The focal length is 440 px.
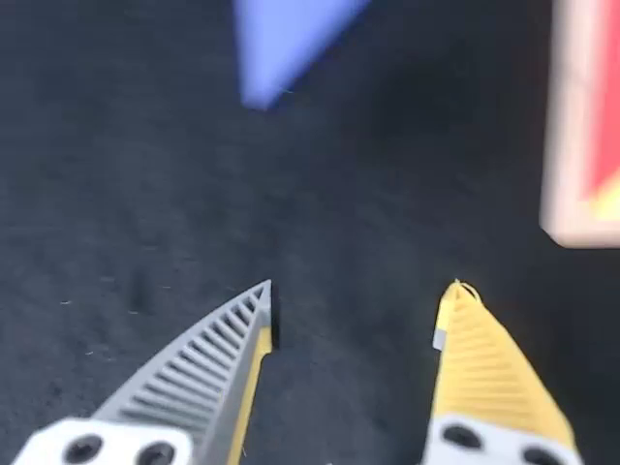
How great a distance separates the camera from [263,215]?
7.43 inches

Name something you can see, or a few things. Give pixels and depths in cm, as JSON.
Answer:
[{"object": "periwinkle triangle", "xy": [291, 40], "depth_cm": 16.0}]

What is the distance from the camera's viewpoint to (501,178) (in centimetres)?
18.0

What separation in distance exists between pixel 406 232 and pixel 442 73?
0.065m

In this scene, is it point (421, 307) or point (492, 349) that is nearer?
point (492, 349)

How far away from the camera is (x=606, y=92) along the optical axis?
0.549ft

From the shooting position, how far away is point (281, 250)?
19.4 centimetres

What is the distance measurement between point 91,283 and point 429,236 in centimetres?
15.4

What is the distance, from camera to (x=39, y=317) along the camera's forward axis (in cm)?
20.8

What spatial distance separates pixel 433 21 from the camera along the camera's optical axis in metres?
0.162

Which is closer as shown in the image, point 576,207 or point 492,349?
point 492,349

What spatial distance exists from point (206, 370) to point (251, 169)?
105mm

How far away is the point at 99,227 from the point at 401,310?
140mm

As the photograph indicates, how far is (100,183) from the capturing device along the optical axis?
7.33 inches

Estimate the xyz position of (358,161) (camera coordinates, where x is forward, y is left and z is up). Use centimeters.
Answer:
(18.0, -2.0, 2.9)

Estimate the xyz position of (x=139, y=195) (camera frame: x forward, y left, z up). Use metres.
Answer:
(0.188, 0.073, 0.016)

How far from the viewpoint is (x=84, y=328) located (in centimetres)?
20.9

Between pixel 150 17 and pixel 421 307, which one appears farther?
pixel 421 307
